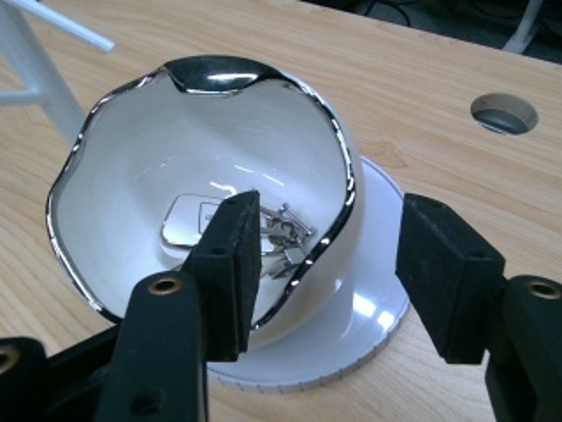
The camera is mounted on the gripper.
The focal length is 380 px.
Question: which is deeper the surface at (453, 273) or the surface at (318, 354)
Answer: The farther one is the surface at (318, 354).

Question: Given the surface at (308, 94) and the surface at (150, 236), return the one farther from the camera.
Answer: The surface at (150, 236).

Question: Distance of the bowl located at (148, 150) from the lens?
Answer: That's 8.0 inches.

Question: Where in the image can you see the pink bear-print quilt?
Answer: I don't see the pink bear-print quilt anywhere in the frame.

